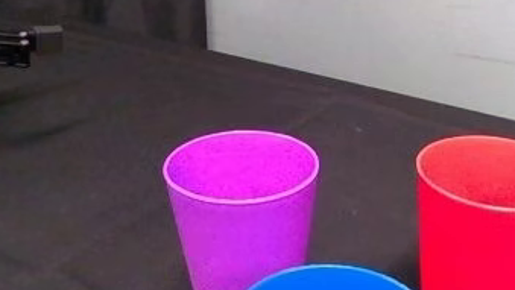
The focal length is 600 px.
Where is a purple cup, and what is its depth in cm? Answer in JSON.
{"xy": [240, 184], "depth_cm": 28.1}
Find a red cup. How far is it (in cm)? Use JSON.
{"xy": [489, 173], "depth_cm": 27.5}
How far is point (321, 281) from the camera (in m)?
0.18
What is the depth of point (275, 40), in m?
0.97
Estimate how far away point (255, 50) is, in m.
1.01
